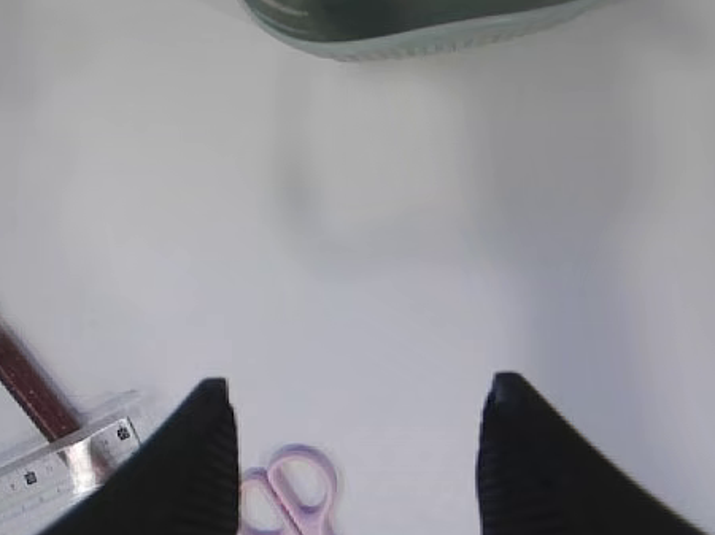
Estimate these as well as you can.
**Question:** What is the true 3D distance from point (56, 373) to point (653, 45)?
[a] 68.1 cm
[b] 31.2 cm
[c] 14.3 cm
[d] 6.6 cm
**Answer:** b

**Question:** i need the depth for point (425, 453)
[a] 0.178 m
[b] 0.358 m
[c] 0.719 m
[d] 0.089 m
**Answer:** b

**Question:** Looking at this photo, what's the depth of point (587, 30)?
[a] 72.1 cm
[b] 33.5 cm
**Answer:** b

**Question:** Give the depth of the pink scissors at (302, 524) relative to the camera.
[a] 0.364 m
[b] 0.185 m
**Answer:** a

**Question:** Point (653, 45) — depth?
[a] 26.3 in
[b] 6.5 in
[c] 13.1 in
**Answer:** c

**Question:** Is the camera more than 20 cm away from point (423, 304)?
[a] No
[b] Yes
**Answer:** b

